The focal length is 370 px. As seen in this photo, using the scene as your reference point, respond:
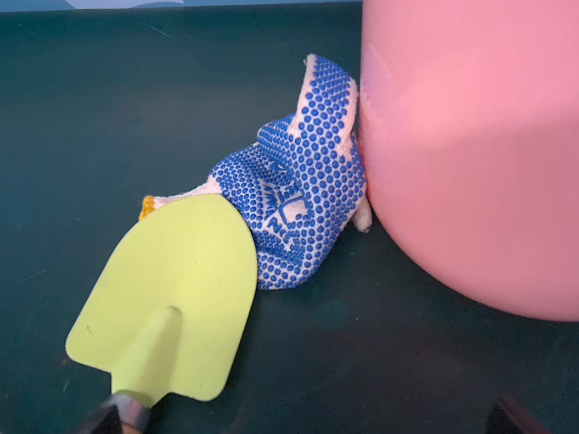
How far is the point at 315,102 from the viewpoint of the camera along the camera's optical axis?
182mm

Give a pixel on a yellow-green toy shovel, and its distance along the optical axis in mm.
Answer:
[166, 301], 172 mm

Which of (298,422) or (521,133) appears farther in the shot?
(298,422)

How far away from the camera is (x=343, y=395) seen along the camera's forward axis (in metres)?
0.164

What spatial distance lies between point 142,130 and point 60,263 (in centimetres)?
11.1

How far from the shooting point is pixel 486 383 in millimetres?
166

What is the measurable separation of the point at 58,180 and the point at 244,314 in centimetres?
16.5

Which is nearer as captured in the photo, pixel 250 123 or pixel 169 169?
pixel 169 169

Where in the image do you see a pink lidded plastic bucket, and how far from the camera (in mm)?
(560,107), 101 mm

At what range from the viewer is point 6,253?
0.696ft

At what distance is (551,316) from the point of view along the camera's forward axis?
16.6 cm

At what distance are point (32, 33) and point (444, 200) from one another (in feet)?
1.390

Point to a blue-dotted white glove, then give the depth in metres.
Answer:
[297, 181], 0.184 metres

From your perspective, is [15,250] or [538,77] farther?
[15,250]

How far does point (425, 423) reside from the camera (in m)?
0.156

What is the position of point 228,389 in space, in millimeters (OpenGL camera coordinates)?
(-28, -73, -166)

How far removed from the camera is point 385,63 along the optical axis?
0.137 meters

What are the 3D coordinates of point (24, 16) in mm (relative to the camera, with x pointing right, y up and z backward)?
(-282, 198, -393)

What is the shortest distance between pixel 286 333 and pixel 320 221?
0.055 m

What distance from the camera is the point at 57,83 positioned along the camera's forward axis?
12.41 inches
